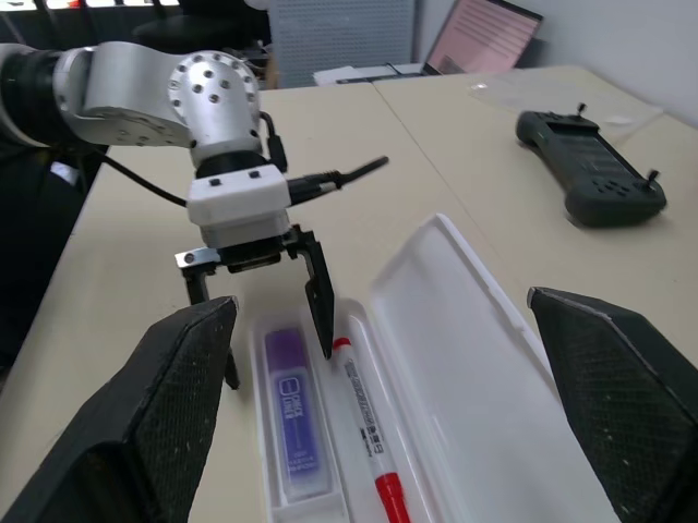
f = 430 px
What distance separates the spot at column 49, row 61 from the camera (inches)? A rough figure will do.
11

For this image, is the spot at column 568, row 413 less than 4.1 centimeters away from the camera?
No.

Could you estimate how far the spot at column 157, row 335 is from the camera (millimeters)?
74

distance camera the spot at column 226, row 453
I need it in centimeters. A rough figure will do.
26

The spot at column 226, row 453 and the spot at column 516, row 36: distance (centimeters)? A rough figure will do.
94

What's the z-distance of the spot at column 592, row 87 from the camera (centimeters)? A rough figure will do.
70

